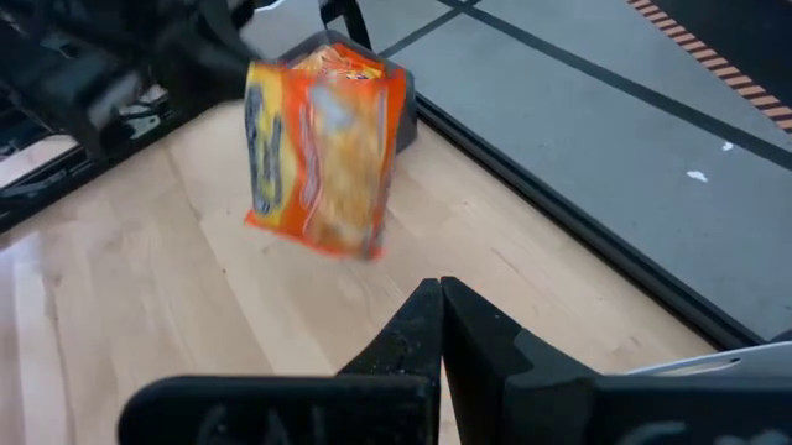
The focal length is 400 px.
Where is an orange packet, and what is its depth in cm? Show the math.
Pixel: (324, 148)
Edges: (247, 133), (392, 158)
Size in the image = sqrt((392 - 247)^2 + (158 - 133)^2) = 147 px
True size: about 10.2 cm
Depth = focal length * true size / size in the image = 400 * 10.2 / 147 = 27.8 cm
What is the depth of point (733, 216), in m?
1.221
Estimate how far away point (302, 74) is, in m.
0.254
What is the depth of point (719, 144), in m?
1.372
